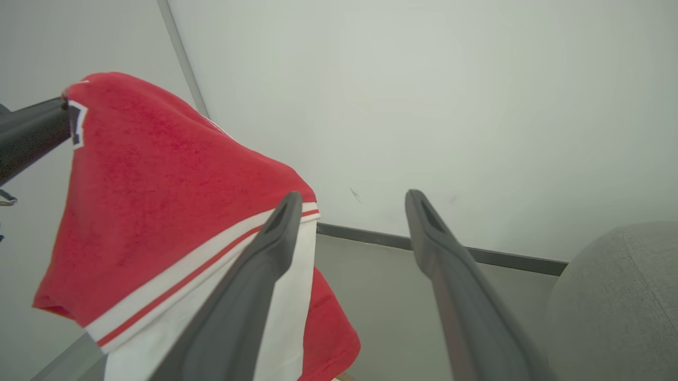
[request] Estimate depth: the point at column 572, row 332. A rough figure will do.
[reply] 14 inches
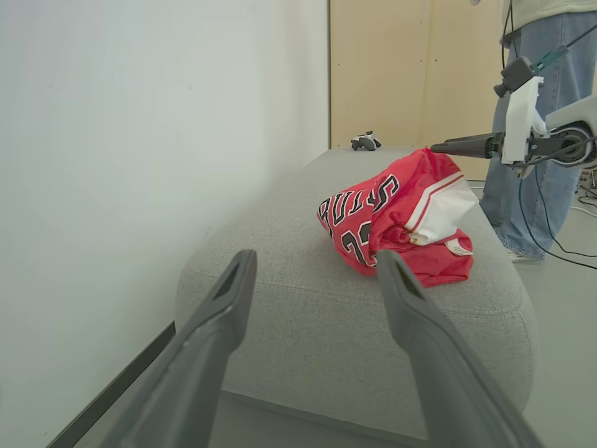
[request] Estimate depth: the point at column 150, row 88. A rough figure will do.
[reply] 29 inches
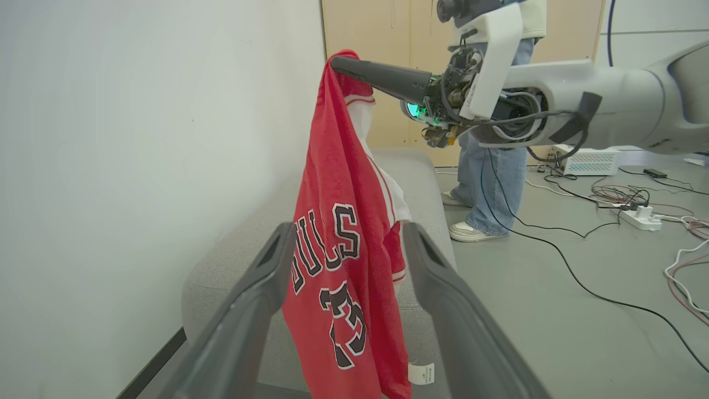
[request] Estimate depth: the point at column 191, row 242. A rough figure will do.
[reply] 34 inches
